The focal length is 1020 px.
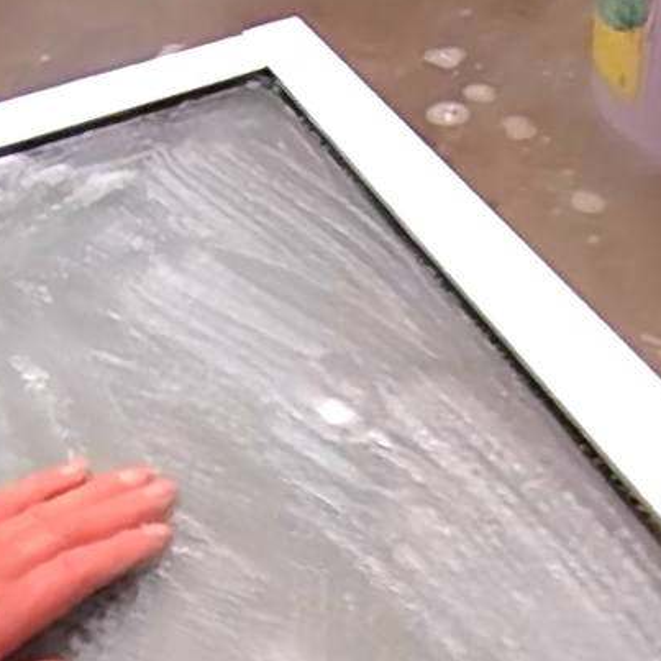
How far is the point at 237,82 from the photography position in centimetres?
74.9

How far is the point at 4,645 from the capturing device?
427mm

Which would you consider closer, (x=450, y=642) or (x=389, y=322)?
(x=450, y=642)

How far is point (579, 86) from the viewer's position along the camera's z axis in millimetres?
724

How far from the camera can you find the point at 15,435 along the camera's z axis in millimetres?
531

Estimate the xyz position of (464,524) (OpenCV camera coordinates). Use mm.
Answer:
(61, 86, 482)

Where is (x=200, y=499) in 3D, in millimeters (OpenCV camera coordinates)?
(-61, 78, 498)

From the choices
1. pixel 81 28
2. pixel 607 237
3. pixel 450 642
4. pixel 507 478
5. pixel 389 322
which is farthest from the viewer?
pixel 81 28

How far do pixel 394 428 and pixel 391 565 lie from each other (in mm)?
74

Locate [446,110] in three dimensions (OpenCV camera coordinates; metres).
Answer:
(0.086, -0.161, 0.740)

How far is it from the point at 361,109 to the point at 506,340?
9.37 inches

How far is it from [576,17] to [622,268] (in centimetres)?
26.8

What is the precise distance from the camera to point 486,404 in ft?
1.729

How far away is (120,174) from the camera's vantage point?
0.681 m

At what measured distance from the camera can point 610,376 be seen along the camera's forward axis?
522 mm

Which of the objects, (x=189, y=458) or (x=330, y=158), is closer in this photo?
(x=189, y=458)

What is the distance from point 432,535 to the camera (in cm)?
47.8

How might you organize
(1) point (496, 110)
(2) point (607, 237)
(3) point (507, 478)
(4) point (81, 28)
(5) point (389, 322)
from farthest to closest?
(4) point (81, 28)
(1) point (496, 110)
(2) point (607, 237)
(5) point (389, 322)
(3) point (507, 478)

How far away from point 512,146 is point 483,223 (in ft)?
0.441

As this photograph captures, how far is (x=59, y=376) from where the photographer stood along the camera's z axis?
553 millimetres

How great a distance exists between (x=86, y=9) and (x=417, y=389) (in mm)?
575

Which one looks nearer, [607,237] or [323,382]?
[323,382]

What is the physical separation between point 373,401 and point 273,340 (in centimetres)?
7.1
